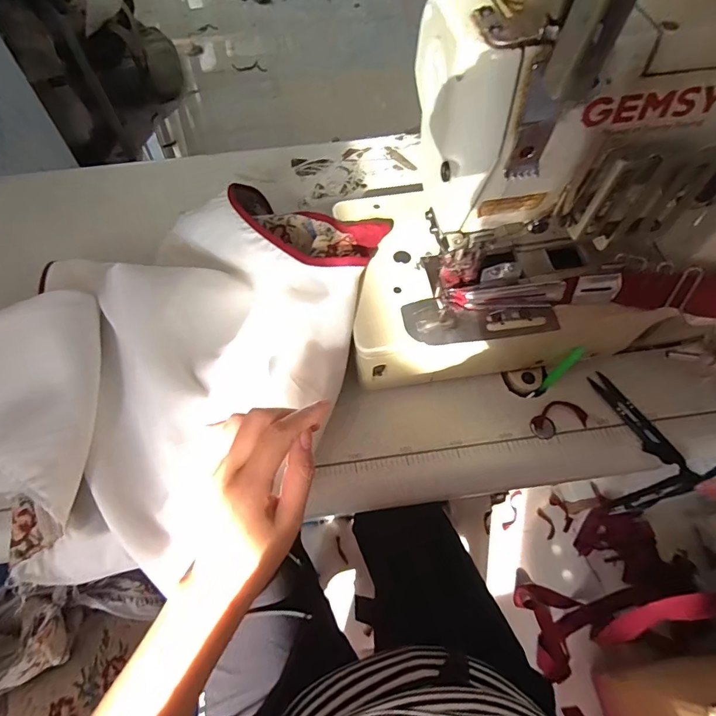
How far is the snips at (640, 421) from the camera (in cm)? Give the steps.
Endpoints: (592, 377), (681, 473)
True span ≈ 13.5 cm
Apparent span = √((681 − 592)² + (473 − 377)²) = 131 px
Focal length ≈ 430 px
Distance from the camera = focal length × true span ÷ apparent span = 430 × 13.5 ÷ 131 = 44.3 cm
